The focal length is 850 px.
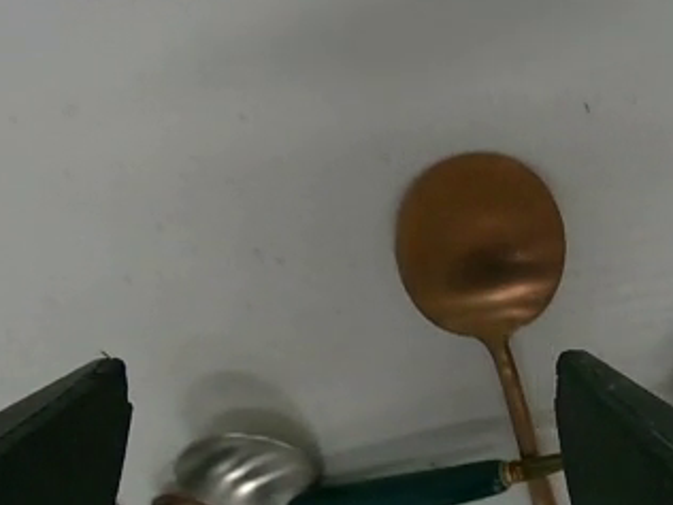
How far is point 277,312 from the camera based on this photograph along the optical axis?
27.9 centimetres

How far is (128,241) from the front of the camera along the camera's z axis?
0.935 feet

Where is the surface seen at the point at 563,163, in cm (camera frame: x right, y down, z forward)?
(6.3, -2.5, 23.3)

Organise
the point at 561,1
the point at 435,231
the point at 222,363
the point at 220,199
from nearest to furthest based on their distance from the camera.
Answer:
1. the point at 561,1
2. the point at 435,231
3. the point at 220,199
4. the point at 222,363

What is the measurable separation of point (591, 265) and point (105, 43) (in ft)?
0.524

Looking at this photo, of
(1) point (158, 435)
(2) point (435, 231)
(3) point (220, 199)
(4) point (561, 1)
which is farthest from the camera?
(1) point (158, 435)

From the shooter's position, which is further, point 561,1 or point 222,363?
point 222,363

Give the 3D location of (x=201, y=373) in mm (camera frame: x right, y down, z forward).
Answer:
(-48, 43, 299)

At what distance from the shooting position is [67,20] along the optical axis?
0.260 metres

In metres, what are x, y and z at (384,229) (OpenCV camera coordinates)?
(0.015, -0.007, 0.256)

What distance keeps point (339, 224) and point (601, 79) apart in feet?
0.288

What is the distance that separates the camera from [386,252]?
259 millimetres

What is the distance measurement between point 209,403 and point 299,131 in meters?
0.109

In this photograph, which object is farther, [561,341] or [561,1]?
[561,341]

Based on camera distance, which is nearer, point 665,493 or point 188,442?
point 665,493

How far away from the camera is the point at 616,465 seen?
0.357 ft

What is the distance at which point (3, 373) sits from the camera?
1.070ft

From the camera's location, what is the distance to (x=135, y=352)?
0.995ft

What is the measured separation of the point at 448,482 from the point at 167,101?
149 mm

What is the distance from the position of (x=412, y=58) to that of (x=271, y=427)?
0.140 metres

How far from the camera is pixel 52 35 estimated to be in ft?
0.863

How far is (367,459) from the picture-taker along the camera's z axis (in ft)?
0.959
